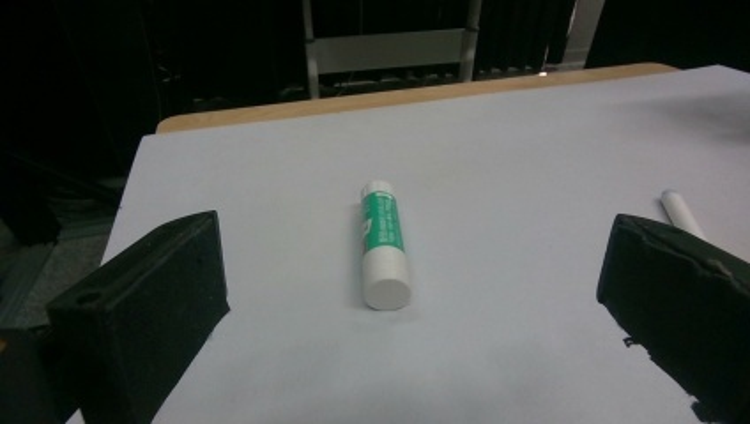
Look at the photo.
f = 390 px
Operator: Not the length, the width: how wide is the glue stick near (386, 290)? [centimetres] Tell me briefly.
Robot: In reality, the glue stick near (386, 290) is 2.3 centimetres wide.
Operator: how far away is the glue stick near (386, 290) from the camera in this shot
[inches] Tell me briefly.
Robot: From where the picture was taken, the glue stick near (386, 290) is about 8.1 inches away.
